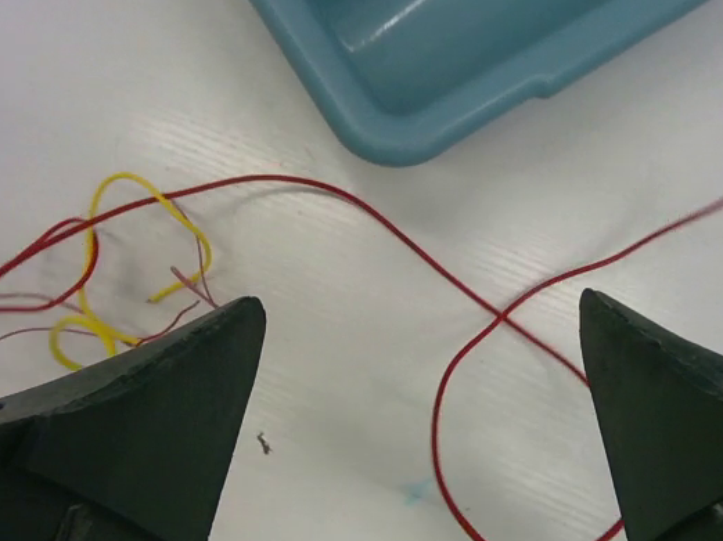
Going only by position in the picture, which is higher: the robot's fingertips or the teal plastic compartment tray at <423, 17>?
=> The teal plastic compartment tray at <423, 17>
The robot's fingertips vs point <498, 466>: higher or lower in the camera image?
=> Higher
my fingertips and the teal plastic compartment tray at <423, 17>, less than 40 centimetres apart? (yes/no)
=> Yes
